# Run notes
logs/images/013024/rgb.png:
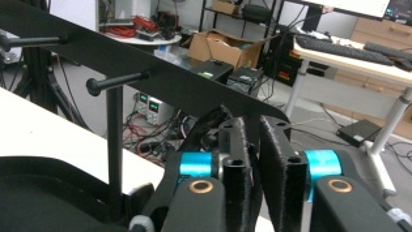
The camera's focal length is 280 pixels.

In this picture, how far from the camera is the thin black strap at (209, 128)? 0.132 meters
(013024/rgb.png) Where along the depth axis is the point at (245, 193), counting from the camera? 0.080 meters
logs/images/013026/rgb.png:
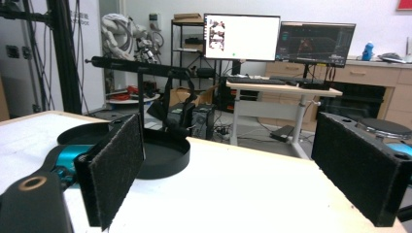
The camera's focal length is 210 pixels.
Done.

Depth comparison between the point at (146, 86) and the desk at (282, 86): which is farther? The point at (146, 86)
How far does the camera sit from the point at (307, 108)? 2.503 meters
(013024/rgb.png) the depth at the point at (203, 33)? 2.760 meters
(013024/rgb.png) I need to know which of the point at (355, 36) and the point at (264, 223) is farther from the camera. The point at (355, 36)
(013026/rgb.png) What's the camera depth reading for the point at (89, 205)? 0.064 meters
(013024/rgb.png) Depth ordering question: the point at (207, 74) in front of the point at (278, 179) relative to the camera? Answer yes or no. No
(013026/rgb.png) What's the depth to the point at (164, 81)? 3.699 meters
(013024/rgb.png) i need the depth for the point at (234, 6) 2.982 meters
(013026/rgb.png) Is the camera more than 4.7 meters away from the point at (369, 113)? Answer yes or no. No
